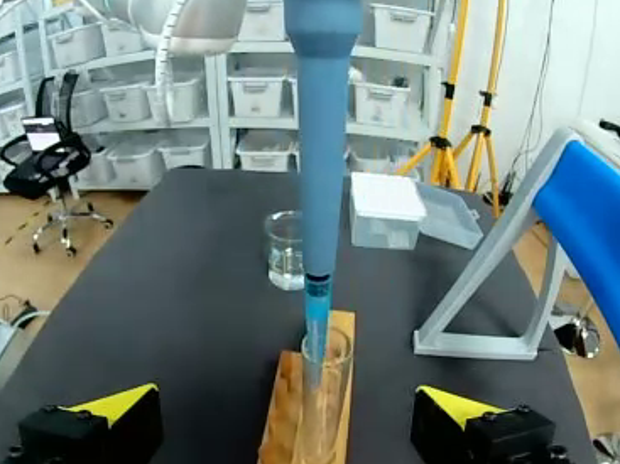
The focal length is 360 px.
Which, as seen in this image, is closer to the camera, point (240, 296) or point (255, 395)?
point (255, 395)

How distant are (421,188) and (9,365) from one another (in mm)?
1251

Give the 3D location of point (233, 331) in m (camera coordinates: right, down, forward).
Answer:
(-0.087, 0.114, 0.392)

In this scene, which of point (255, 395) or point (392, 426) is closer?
point (392, 426)

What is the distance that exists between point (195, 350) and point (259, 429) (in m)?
0.121

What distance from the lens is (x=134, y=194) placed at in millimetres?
2206

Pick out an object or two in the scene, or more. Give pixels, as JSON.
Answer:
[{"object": "upright test tube", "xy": [325, 397]}]

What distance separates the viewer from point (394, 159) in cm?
208.8

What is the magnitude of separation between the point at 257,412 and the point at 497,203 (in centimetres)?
216.9

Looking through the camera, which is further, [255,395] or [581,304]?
[581,304]

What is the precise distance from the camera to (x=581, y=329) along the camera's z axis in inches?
50.03

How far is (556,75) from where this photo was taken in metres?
1.873

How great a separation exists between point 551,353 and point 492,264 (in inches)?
7.80

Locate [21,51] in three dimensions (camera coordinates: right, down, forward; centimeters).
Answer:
(-182.1, -124.5, 151.2)

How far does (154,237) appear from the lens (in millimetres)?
539

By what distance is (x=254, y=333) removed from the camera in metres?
0.391

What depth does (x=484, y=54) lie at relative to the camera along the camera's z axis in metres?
1.874

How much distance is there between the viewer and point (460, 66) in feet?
6.378
